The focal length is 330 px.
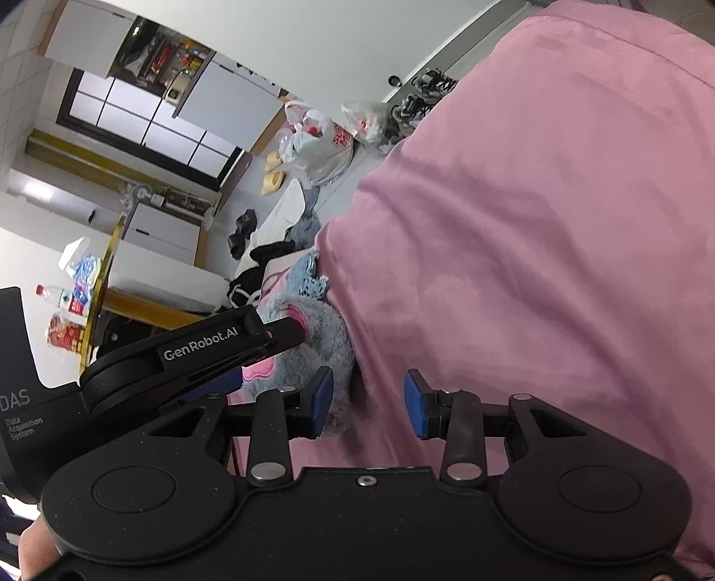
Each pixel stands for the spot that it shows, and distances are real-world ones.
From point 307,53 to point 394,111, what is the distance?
14.33 inches

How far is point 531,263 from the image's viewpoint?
135 mm

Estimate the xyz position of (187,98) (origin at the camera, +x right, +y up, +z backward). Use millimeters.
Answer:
(-1207, 1328, -1716)

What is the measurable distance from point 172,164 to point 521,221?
3.171 meters

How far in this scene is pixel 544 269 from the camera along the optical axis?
13.0 cm

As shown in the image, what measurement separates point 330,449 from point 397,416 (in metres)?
0.069

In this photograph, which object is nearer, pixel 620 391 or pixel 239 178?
pixel 620 391

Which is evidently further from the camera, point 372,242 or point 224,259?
point 224,259

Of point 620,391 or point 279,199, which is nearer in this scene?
point 620,391

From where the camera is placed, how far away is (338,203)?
3.942 feet

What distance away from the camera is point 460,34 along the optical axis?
2.819 feet

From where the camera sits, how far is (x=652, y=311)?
9.2 cm

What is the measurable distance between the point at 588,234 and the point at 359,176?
110.8 cm

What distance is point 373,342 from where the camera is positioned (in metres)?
0.215

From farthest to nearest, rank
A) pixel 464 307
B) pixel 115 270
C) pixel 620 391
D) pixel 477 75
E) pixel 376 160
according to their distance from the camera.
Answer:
pixel 115 270, pixel 376 160, pixel 477 75, pixel 464 307, pixel 620 391

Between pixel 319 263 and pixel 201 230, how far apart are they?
2.800m

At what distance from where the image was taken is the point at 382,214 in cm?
24.3

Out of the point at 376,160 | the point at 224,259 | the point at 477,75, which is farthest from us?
the point at 224,259

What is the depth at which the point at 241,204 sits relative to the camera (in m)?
2.146

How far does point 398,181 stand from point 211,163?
2.992 m

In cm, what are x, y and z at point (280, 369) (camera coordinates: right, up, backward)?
(-5.1, -4.3, -18.8)

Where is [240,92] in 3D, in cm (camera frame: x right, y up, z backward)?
(-84.6, 136.2, -180.9)

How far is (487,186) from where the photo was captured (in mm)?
169
